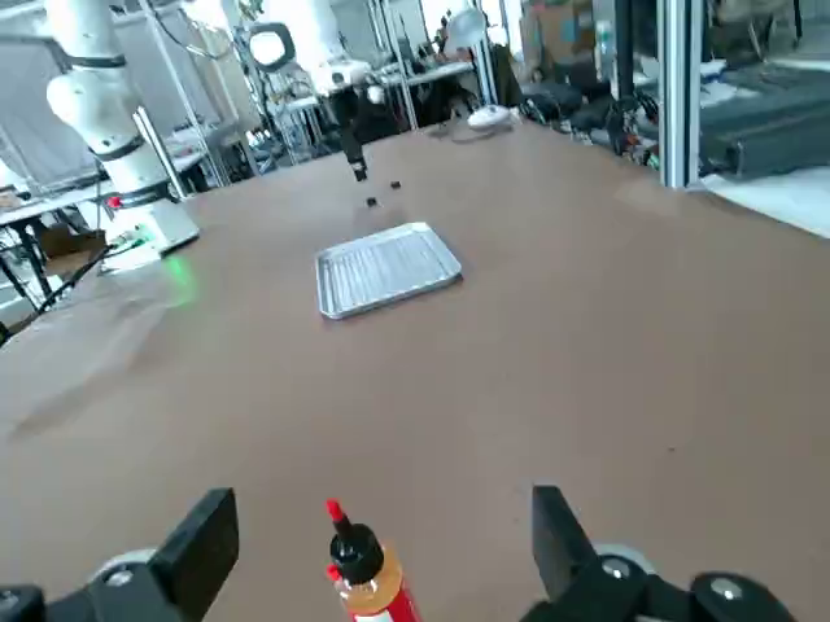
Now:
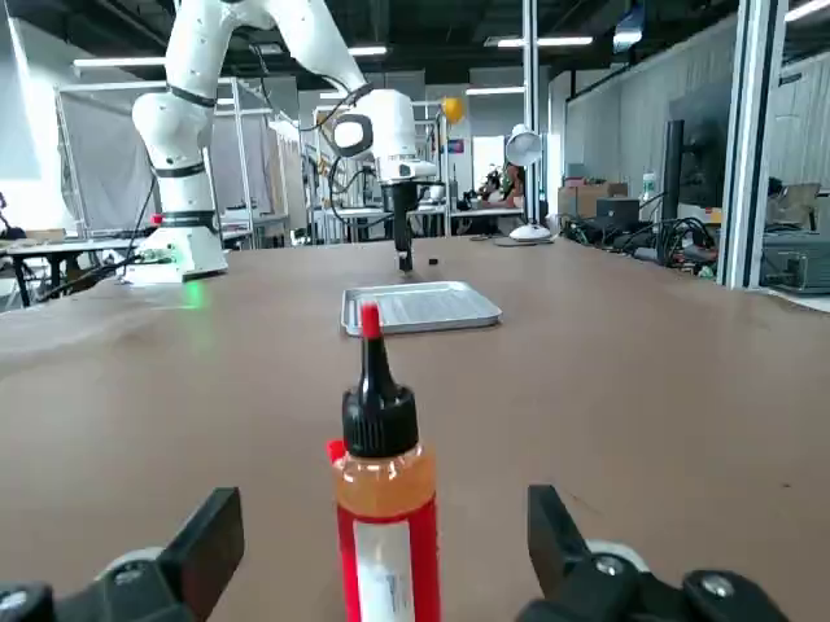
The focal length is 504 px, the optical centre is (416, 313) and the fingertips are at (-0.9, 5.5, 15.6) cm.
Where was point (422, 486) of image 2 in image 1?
[394, 588]
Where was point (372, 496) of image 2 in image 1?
[364, 604]
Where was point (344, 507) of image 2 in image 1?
[348, 610]
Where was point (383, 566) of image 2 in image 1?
out of view
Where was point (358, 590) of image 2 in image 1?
out of view
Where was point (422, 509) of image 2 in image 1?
[397, 599]
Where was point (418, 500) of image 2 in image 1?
[392, 593]
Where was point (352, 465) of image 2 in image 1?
[345, 588]
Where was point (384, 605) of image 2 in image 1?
out of view
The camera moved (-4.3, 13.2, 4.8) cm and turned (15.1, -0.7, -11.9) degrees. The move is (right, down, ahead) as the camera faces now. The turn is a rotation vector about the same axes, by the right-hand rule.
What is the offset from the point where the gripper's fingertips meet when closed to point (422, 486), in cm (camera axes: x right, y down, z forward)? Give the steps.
Same point in image 1: (394, 588)
Lens distortion: small
Without the rotation = (394, 588) rotated by (-15.1, 0.7, 11.9) degrees = (312, 780)
Shift in y = 780 − 486 = 294 px
Pixels from centre = 780 − 313 = 467 px
Depth = (focal length × move down − pixels from centre × move ahead) / shift = (504 × 13.2 − 467 × 4.8) / 294 = (6652.8 − 2241.6) / 294 = 4411.2 / 294 = 15.0 cm
Right of the camera = (x − centre x) × depth / focal length = (422 − 416) × 15.0 / 504 = 0.2 cm
Down from the camera = (y − centre y) × depth / focal length = (486 − 313) × 15.0 / 504 = 5.1 cm
Offset = (right, down, depth) − fingertips = (0.2, 5.1, 15.0) − (-0.9, 5.5, 15.6) = (1.1, -0.4, -0.6) cm
Between the fingers? yes
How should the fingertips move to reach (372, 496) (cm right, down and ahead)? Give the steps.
Same point in image 1: (364, 604)
Lens distortion: small
Without the rotation = (364, 604) rotated by (-15.1, 0.7, 11.9) degrees = (272, 794)
Shift in y = 794 − 496 = 298 px
Pixels from centre = 794 − 313 = 481 px
Depth = (focal length × move down − pixels from centre × move ahead) / shift = (504 × 13.2 − 481 × 4.8) / 298 = (6652.8 − 2308.8) / 298 = 4344 / 298 = 14.6 cm
Right of the camera = (x − centre x) × depth / focal length = (372 − 416) × 14.6 / 504 = -1.3 cm
Down from the camera = (y − centre y) × depth / focal length = (496 − 313) × 14.6 / 504 = 5.3 cm
Offset = (right, down, depth) − fingertips = (-1.3, 5.3, 14.6) − (-0.9, 5.5, 15.6) = (-0.4, -0.2, -1.0) cm
Between the fingers? yes
